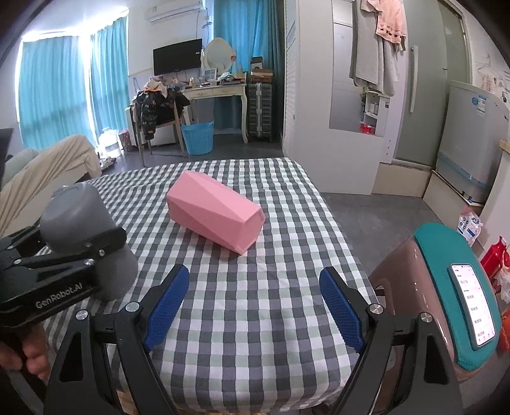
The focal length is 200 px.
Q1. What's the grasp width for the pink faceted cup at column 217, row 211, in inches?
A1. 2.3 in

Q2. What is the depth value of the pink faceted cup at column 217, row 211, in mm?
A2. Estimated at 182 mm.

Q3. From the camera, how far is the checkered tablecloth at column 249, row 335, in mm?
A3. Its depth is about 132 mm.

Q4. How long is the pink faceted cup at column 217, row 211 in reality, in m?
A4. around 0.109 m

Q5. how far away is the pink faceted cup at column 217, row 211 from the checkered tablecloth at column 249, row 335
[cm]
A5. Just about 11.3 cm.

